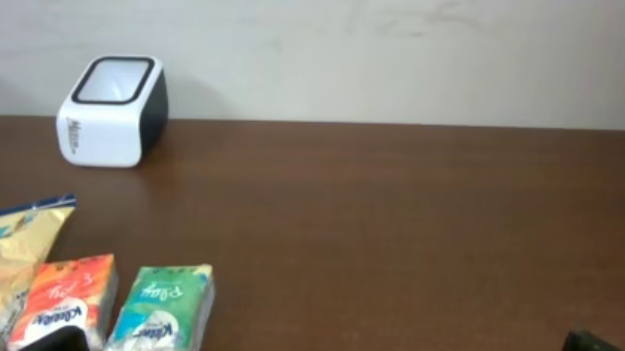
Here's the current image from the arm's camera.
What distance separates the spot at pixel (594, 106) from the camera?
60.3cm.
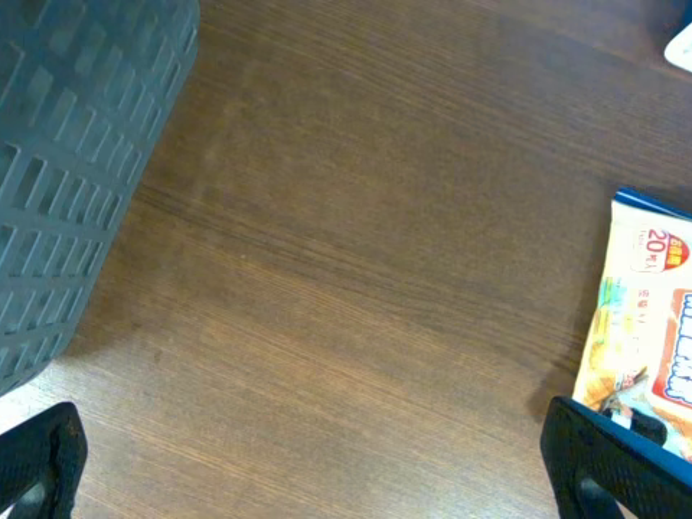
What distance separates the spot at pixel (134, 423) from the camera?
37.0cm.
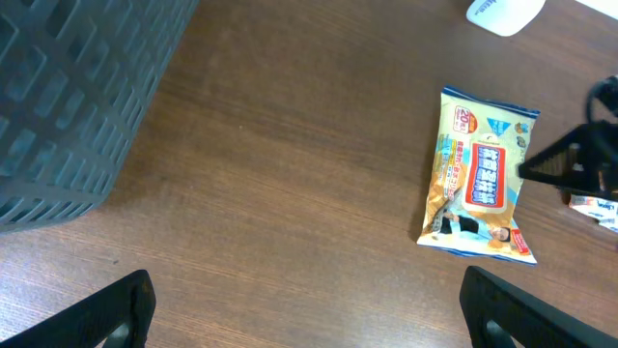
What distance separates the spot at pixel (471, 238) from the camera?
37.9cm.
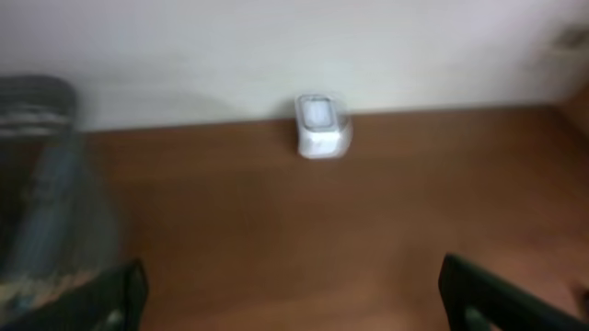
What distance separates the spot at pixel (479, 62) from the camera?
73.1cm.
